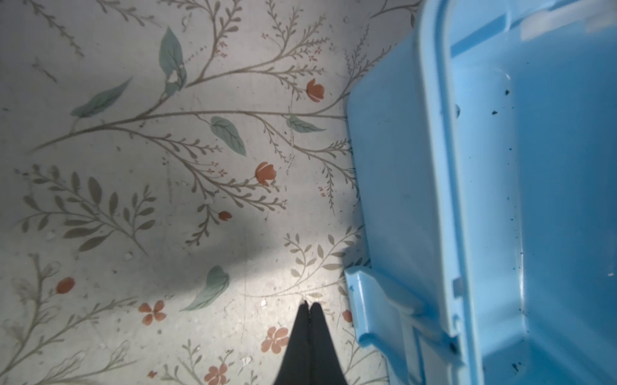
Prompt: What's the camera depth reading for the surface at (306,340)? [cm]
Response: approx. 7.3 cm

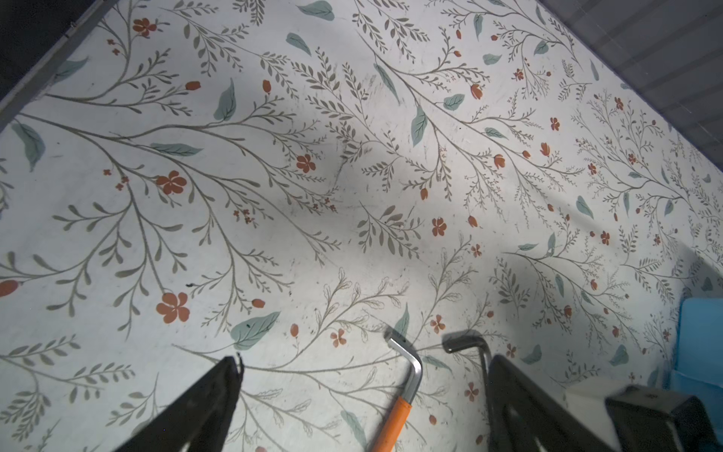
Prompt: What's the camera depth reading for the surface at (378,185)? [cm]
Response: approx. 22.0 cm

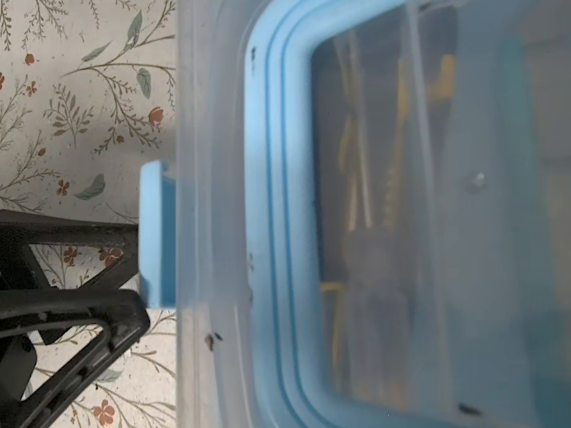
Prompt: What's the camera depth reading for the surface at (7,396)? [cm]
Response: approx. 12.9 cm

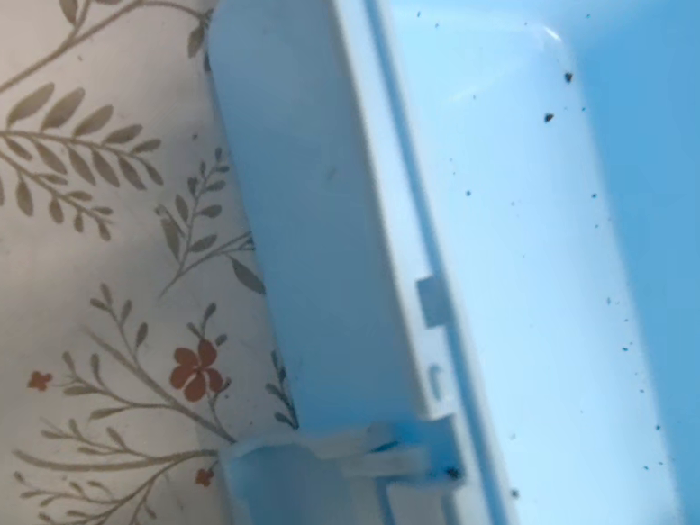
Prompt: What's the camera depth reading for the surface at (57,362)? [cm]
Response: approx. 12.7 cm

